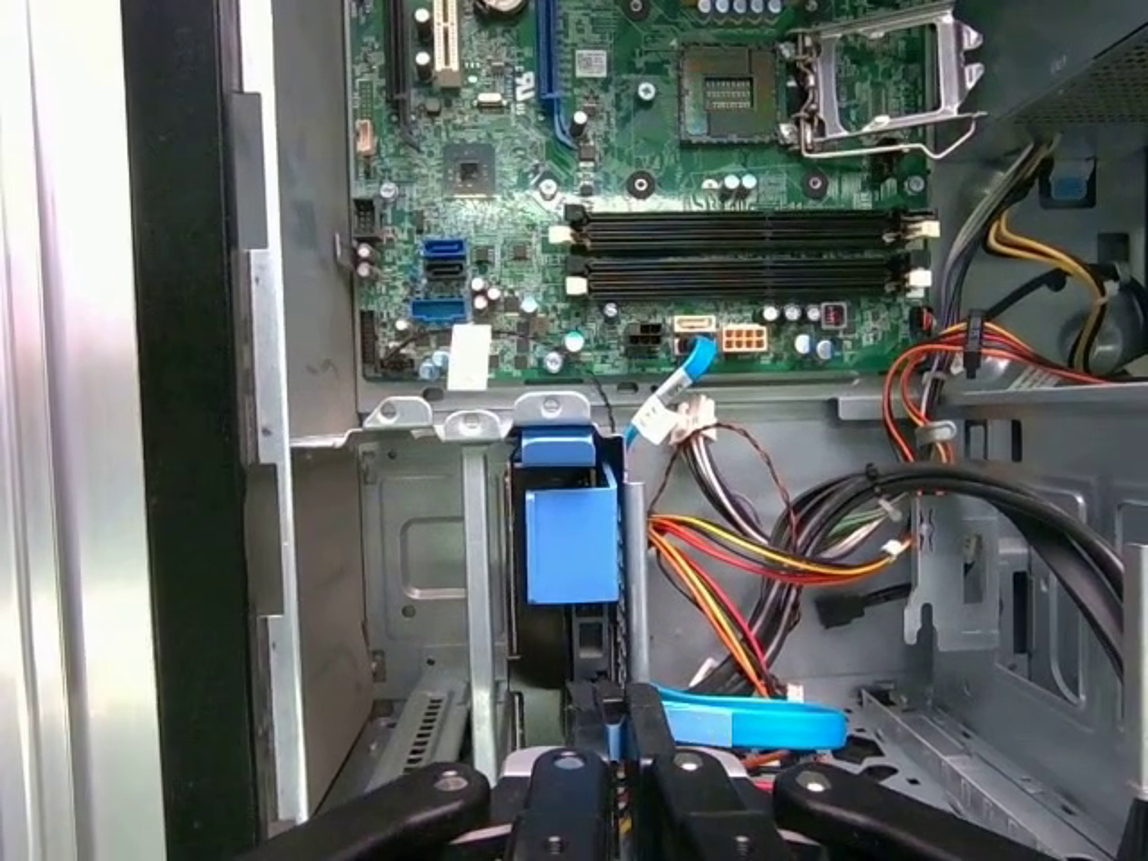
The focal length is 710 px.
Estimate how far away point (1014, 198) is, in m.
0.287
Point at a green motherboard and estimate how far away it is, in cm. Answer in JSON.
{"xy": [571, 171], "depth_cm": 29.6}
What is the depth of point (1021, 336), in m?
0.319
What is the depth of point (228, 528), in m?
0.141
